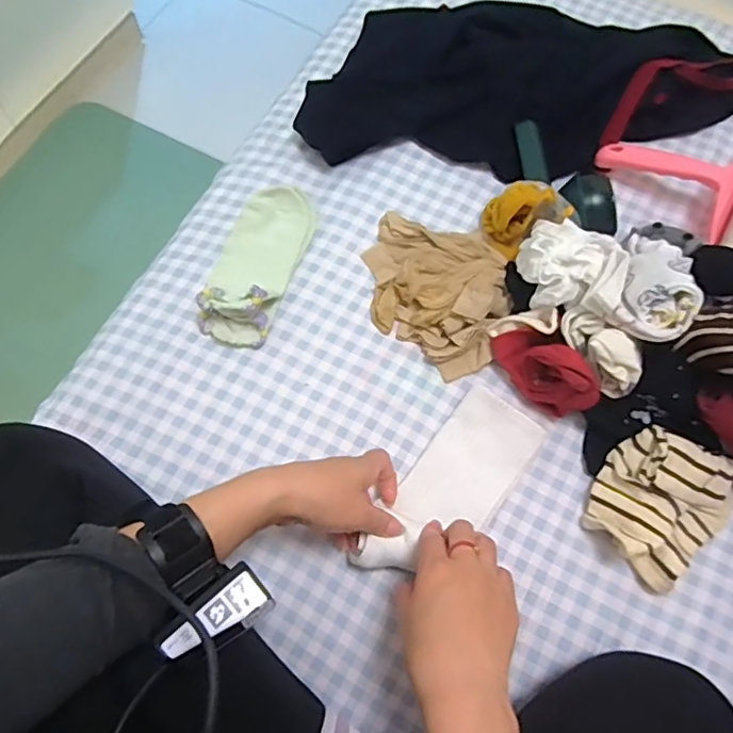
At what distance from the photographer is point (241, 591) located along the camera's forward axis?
367mm

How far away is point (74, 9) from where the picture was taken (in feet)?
4.014

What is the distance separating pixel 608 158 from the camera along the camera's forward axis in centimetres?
62.7

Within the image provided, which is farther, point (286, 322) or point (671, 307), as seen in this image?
point (286, 322)

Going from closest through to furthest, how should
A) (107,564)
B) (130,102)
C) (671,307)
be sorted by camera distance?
(107,564)
(671,307)
(130,102)

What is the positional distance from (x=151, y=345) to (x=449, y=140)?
1.237 ft

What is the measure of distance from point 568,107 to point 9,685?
26.85 inches

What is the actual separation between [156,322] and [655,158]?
527mm

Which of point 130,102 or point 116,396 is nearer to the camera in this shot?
point 116,396

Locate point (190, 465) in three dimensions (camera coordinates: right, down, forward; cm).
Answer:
(-15.3, 8.6, 51.9)

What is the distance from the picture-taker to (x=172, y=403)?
21.12 inches

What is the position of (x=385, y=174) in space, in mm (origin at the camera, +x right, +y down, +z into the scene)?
(20, -203, 633)

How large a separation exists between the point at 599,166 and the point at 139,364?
1.685 feet

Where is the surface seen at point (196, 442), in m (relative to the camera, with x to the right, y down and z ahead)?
(-0.149, 0.067, 0.525)

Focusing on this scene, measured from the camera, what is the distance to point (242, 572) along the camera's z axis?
37.3 centimetres

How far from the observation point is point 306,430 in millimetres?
536

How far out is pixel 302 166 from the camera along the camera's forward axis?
2.108ft

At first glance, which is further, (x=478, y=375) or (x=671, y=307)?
(x=478, y=375)

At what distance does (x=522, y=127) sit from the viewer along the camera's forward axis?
63.5 centimetres

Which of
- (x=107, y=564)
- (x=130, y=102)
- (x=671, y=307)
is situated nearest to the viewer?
(x=107, y=564)

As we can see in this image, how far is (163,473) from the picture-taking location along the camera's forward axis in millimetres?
516

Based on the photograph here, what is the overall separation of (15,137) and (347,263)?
37.56 inches
